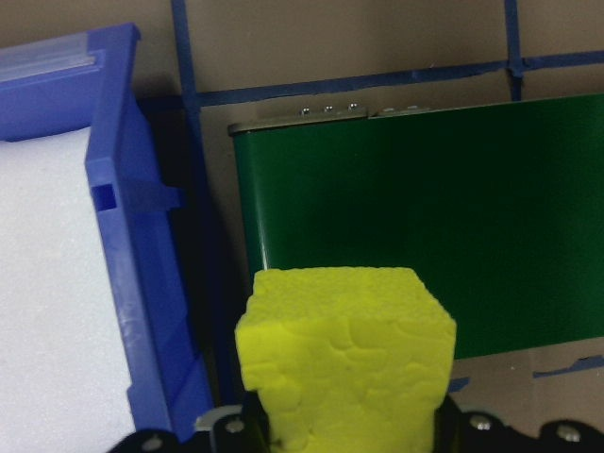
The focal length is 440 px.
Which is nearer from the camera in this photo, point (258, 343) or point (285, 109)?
point (258, 343)

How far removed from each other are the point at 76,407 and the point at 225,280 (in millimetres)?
127

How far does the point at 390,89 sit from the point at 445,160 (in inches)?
3.65

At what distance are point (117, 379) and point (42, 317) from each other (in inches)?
2.50

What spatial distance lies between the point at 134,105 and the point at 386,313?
0.222 metres

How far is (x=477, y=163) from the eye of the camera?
0.854ft

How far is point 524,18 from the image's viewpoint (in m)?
0.327

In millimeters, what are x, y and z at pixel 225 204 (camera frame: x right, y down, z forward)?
(-60, -17, 323)

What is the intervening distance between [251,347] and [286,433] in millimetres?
29

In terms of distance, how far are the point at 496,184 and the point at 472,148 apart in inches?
1.03

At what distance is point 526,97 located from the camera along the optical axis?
331 millimetres

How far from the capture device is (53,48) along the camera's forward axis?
0.823ft

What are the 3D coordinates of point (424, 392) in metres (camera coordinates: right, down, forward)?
(0.034, 0.047, 0.124)

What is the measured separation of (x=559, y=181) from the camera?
0.866 feet

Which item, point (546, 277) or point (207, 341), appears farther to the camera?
point (207, 341)

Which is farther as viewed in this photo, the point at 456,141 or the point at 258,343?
the point at 456,141

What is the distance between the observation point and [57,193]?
0.283 metres

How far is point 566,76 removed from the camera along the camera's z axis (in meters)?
0.332

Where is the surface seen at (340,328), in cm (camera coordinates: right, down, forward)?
(1.0, 2.9, 12.3)

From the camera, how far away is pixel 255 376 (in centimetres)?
12.6

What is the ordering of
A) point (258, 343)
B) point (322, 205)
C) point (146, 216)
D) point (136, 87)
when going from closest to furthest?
point (258, 343)
point (146, 216)
point (322, 205)
point (136, 87)

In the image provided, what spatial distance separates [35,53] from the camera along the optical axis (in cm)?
24.8

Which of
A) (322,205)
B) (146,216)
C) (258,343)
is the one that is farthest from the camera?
(322,205)
